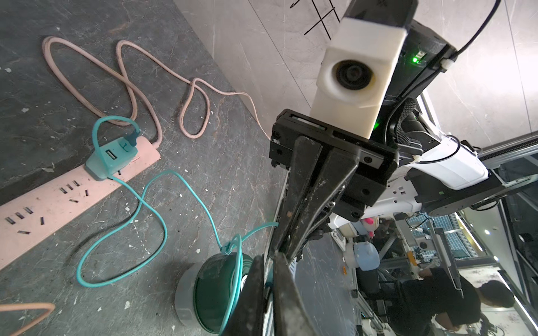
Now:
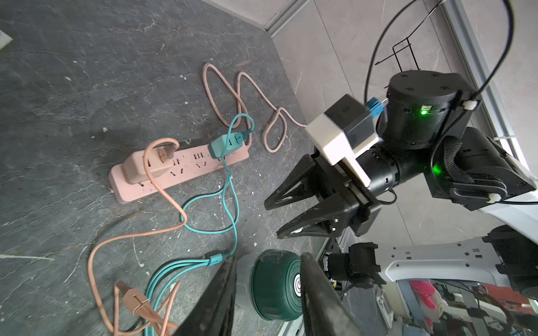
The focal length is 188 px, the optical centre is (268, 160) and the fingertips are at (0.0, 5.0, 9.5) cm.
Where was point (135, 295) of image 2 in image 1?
out of view
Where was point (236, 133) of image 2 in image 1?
[120, 140]
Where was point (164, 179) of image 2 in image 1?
[8, 247]
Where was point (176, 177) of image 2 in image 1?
[32, 234]
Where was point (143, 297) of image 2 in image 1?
out of view
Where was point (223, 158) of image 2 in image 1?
[117, 174]
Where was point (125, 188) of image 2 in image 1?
out of view
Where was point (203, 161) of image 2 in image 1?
[82, 192]
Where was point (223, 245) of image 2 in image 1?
[154, 275]
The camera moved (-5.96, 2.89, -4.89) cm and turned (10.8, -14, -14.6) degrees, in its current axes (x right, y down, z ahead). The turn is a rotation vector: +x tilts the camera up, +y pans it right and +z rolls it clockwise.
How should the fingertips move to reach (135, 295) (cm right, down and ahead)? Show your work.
In image 1: out of view, so can't triangulate
Depth by eye: about 19.0 cm
Right of the camera: about -13.5 cm
Down from the camera: about 12.8 cm
From the fingertips = (right, down, depth) - fingertips = (-13.5, 12.8, 19.0) - (0.0, 5.0, 9.5) = (-13.5, 7.8, 9.5) cm
Between the fingers? no
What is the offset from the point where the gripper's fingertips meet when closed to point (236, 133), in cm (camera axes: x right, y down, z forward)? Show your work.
In image 1: (120, 140)
Lens distortion: small
Without the rotation = (120, 140) rotated by (-10.8, 14, 14.6) degrees = (189, 150)
Disparity in x = 189 - 236 = -47 px
Pixels from centre = 189 - 268 = -79 px
Depth = (focal length * move right - pixels from centre * move ahead) / disparity = (188 * (-5.96) - (-79) * (-4.89)) / (-47) = (-1120.48 - 386.31) / (-47) = -1506.79 / (-47) = 32.1 cm
Right of the camera: about -5.4 cm
Down from the camera: about -4.3 cm
From the fingertips = (right, down, depth) - fingertips = (-5.4, -4.3, 32.1) - (0.0, 5.0, 9.5) = (-5.4, -9.3, 22.6) cm
Between the fingers? no
